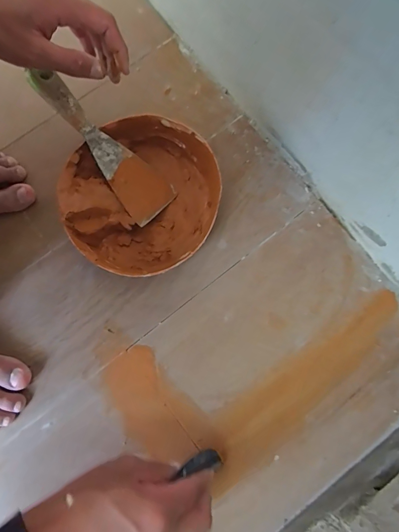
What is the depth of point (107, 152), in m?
0.361
